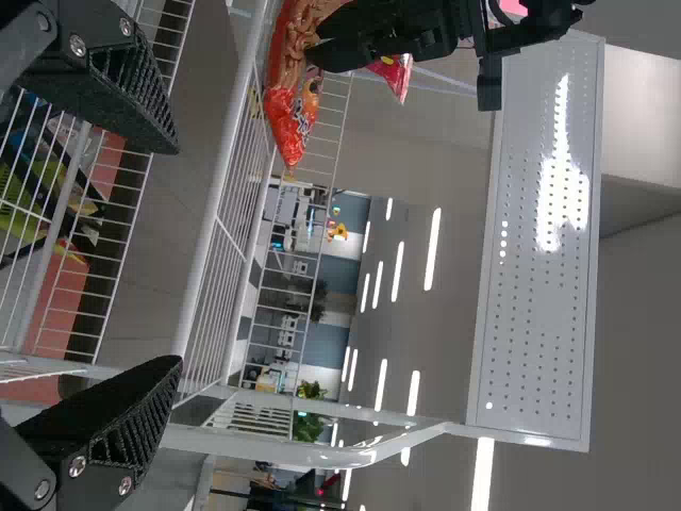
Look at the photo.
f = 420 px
Input: Compare the depth of the orange bag at (289,113) and pixel (529,322). Which is farther?
Output: Pixel (529,322)
Input: Measure how far pixel (439,199) and the orange bag at (289,113) are from each other.
Output: About 199 cm
Input: What's the z-distance of pixel (328,489) from the camera?
Output: About 592 cm
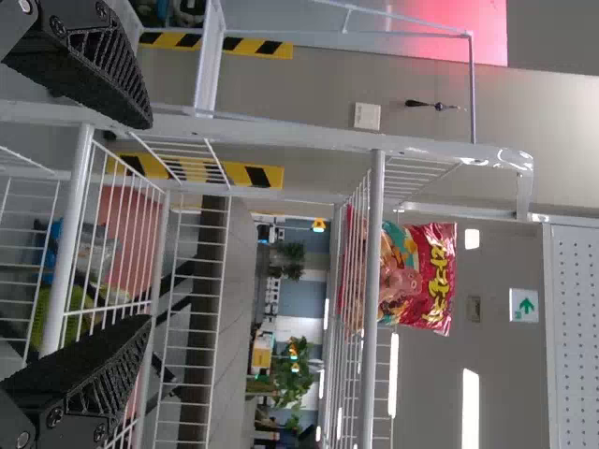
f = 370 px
Input: Measure how far pixel (580,189) and pixel (558,154) are from each other.
Output: About 18 cm
Input: What's the z-distance of pixel (580,189) from the camera?
Output: About 165 cm
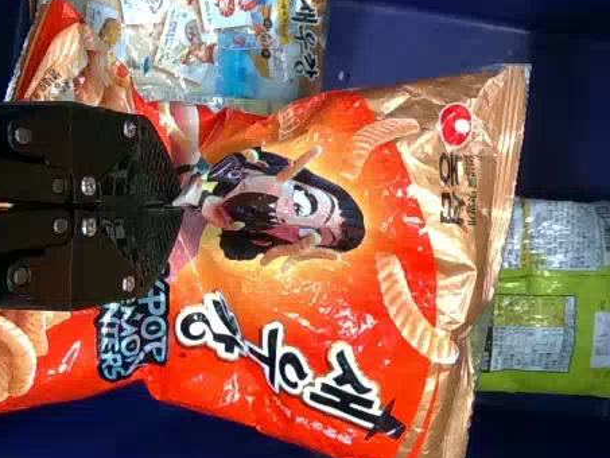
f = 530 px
Input: Measure how far pixel (401,42) and pixel (498,49) are from each other.
Output: About 5 cm
Input: What's the z-distance of pixel (572,406) from the camera?
Output: About 26 cm
